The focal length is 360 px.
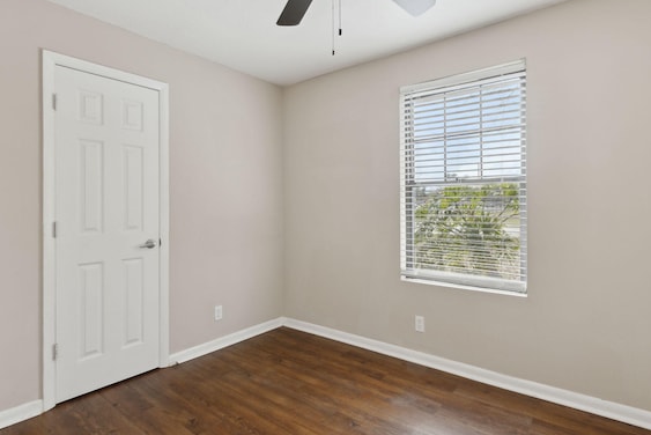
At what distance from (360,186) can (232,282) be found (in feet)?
4.95

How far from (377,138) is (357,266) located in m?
1.18

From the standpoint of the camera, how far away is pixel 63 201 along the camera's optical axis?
234cm

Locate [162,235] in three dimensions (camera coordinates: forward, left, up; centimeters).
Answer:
(285, 129, -14)

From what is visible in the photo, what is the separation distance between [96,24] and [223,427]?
2.76 metres

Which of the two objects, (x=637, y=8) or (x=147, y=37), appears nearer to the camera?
(x=637, y=8)

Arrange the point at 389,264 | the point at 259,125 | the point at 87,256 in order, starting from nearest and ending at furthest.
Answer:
the point at 87,256 < the point at 389,264 < the point at 259,125

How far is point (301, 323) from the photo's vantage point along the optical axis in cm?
373

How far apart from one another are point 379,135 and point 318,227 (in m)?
1.09

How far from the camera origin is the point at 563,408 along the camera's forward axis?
218 cm

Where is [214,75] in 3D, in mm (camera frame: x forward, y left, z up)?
(3232, 996, 1275)

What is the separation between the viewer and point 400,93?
9.85 ft

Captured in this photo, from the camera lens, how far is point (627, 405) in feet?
6.73

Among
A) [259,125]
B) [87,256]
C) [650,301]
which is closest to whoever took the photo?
[650,301]

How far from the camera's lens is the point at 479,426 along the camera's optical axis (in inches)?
80.0

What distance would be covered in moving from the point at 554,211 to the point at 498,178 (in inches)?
16.6

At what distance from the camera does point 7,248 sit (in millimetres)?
2136

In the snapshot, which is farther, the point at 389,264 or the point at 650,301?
the point at 389,264

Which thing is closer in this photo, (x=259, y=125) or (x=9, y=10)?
(x=9, y=10)

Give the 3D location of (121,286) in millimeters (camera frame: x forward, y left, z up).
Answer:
(2632, 1485, -503)

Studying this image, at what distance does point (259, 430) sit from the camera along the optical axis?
80.2 inches

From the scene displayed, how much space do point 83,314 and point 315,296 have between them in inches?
76.3

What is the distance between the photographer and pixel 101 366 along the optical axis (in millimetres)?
2508
